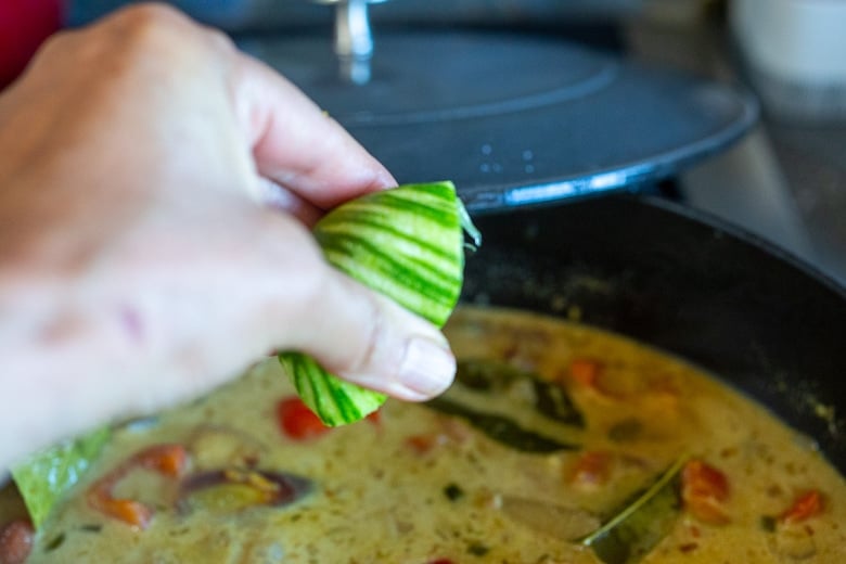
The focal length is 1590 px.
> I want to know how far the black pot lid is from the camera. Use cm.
The camera is 77.9 centimetres from the black pot lid.
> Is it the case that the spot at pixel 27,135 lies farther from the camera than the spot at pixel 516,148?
No
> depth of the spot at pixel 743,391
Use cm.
About 82.3 centimetres from the camera.
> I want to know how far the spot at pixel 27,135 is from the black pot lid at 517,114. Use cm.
33.5 centimetres or so.
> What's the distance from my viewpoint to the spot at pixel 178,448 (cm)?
It's roughly 77.8 centimetres from the lens.
